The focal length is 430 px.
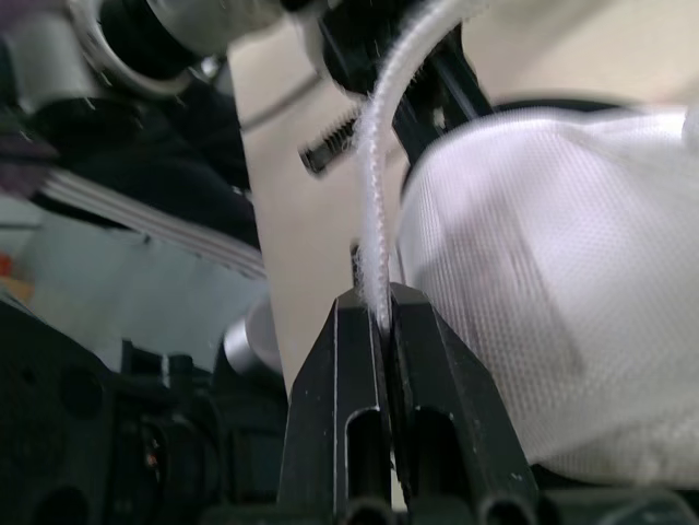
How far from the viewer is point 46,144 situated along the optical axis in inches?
10.40

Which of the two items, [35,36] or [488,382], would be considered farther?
[35,36]

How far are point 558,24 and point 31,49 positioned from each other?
28.1 cm

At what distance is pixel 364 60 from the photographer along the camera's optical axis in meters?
0.131

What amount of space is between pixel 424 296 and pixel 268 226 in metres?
0.214

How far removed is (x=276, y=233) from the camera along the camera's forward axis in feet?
0.894

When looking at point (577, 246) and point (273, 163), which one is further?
point (273, 163)

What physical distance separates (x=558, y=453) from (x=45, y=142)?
312 millimetres

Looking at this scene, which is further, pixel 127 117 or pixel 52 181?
pixel 52 181

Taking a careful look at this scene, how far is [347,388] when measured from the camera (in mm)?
63

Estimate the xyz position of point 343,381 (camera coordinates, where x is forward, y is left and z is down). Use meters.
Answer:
(0.065, 0.001, 0.018)

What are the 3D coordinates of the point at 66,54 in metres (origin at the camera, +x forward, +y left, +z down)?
(0.238, 0.160, -0.119)

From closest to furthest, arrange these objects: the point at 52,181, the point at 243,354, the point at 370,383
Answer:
the point at 370,383 → the point at 243,354 → the point at 52,181

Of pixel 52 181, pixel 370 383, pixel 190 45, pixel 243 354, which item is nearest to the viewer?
pixel 370 383

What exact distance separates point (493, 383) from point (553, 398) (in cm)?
2.0

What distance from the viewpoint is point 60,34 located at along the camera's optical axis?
23.9 cm

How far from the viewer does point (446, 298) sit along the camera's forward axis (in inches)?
3.94

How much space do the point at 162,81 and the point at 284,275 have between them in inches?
5.43

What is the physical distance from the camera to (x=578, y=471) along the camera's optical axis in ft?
0.251

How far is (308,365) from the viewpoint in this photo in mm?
69

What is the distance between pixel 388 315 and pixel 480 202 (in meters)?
0.044

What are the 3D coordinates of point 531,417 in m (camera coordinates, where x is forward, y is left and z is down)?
(0.078, -0.034, 0.028)

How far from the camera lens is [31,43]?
9.55 inches
